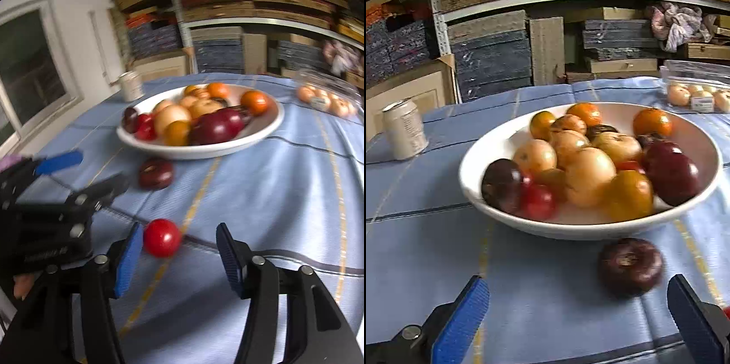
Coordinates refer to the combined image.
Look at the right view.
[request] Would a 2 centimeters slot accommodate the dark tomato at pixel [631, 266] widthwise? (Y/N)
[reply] N
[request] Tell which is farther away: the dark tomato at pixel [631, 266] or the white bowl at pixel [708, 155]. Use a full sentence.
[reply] Of the dark tomato at pixel [631, 266] and the white bowl at pixel [708, 155], the more distant from the viewpoint is the white bowl.
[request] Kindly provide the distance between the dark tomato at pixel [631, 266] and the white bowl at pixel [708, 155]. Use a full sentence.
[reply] A straight line from the dark tomato at pixel [631, 266] to the white bowl at pixel [708, 155] would be 14.8 centimeters long.
